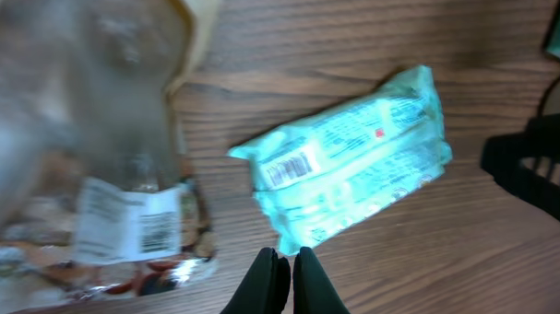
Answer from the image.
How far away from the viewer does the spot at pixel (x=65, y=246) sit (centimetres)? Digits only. 13.5
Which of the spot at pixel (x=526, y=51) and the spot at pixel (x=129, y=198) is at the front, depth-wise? spot at pixel (x=129, y=198)
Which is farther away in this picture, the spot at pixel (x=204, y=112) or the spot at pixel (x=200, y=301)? spot at pixel (x=200, y=301)
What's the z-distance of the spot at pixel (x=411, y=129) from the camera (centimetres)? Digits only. 17.7
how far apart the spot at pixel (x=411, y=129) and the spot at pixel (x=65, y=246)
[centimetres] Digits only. 18.9
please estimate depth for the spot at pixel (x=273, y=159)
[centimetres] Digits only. 16.2
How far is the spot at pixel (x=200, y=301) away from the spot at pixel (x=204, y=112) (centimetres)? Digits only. 12.4
